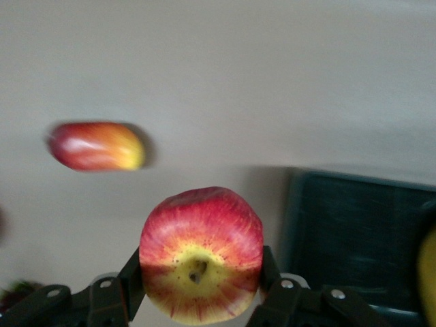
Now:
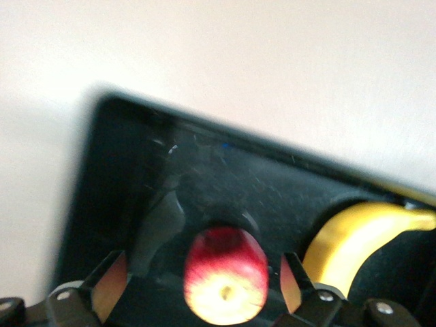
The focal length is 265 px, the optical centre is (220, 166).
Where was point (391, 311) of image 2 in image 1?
on the gripper
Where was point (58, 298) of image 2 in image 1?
on the gripper
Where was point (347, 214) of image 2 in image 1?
out of view
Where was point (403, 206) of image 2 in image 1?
out of view
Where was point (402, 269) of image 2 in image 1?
out of view
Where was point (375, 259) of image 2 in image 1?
out of view
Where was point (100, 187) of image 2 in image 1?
hidden
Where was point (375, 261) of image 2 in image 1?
out of view
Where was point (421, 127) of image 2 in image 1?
out of view
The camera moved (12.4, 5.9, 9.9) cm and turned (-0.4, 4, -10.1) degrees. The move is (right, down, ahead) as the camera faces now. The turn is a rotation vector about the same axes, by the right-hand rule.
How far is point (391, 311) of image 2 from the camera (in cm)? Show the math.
In image 1: it moves with the camera, so can't triangulate
Depth ~ 9.3 cm
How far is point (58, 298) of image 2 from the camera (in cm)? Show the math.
In image 1: it moves with the camera, so can't triangulate
Depth ~ 10.2 cm
